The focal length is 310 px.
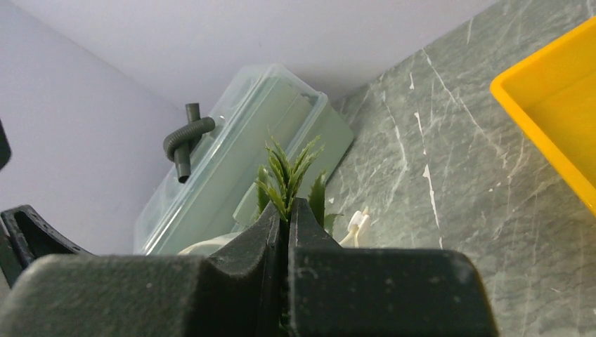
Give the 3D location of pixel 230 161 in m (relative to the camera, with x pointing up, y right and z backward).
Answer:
(0.009, -0.115, -0.484)

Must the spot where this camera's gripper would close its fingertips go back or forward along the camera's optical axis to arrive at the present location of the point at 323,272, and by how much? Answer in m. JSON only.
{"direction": "back", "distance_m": 0.117}

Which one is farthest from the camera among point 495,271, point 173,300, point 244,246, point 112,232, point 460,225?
point 112,232

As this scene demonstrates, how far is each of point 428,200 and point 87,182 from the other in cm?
61.2

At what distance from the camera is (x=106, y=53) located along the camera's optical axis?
0.69 metres

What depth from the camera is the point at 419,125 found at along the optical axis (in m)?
0.49

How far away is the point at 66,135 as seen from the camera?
589 mm

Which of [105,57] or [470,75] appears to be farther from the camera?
[105,57]

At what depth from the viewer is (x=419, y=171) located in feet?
1.46

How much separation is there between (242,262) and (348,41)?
1.972 ft

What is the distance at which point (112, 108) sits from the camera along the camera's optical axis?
26.56 inches

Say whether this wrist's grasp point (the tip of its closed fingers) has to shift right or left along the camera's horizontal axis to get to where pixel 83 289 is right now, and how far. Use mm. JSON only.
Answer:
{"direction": "left", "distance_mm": 17}

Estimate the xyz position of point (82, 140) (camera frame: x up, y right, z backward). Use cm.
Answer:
(5.4, -44.4, -60.7)

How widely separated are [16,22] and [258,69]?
20.26 inches

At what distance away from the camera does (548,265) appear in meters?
0.28

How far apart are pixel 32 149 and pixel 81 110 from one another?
124mm

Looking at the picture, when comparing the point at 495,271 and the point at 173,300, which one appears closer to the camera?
the point at 173,300

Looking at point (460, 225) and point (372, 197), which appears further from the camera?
point (372, 197)

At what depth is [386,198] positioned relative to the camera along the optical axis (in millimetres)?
463

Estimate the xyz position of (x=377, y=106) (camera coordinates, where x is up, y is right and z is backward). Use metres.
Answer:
(0.118, 0.145, -0.594)

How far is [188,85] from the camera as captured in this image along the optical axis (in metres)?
0.73

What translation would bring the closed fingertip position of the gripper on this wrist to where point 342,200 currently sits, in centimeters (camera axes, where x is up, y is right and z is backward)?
(-3.9, 7.4, -38.1)

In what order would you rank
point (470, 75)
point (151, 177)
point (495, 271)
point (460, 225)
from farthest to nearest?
point (151, 177) > point (470, 75) > point (460, 225) > point (495, 271)

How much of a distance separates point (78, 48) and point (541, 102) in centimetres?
86.5

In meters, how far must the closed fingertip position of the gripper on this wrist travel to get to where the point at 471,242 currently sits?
0.28

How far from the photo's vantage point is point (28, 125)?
21.72 inches

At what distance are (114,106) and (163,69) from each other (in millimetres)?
137
